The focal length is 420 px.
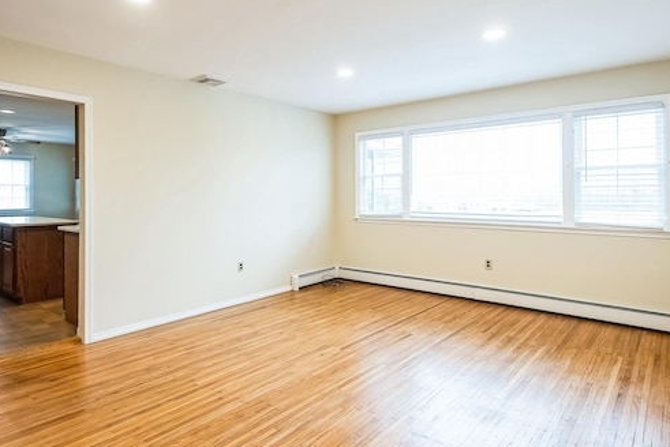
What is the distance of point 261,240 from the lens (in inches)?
208

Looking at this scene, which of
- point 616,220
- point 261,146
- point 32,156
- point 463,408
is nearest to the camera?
point 463,408

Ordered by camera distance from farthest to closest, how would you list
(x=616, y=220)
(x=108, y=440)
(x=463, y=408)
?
(x=616, y=220), (x=463, y=408), (x=108, y=440)

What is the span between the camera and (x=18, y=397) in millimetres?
2671

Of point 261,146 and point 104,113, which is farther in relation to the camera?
point 261,146

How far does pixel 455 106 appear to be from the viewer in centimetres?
520

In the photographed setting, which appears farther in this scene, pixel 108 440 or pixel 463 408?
pixel 463 408

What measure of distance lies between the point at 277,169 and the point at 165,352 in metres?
2.74

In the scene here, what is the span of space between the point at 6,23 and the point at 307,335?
334 cm

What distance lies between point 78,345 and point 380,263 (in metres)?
3.76

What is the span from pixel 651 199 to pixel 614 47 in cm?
151

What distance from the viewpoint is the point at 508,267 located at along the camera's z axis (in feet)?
16.1

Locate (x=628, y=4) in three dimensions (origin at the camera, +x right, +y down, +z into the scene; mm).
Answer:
(1902, -1425, 2746)

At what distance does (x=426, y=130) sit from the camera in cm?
553

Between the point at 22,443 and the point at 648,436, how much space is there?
3262 millimetres

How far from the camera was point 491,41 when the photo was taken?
11.0ft

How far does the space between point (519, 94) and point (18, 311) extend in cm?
603

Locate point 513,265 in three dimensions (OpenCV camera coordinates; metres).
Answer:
(2.03, 0.47, 4.87)

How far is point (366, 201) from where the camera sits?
20.4 feet

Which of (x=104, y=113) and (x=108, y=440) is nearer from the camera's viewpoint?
(x=108, y=440)

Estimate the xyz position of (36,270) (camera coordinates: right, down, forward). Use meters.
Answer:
(-3.58, 0.56, 4.96)

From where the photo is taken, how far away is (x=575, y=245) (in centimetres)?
447

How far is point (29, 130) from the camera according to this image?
24.7 feet
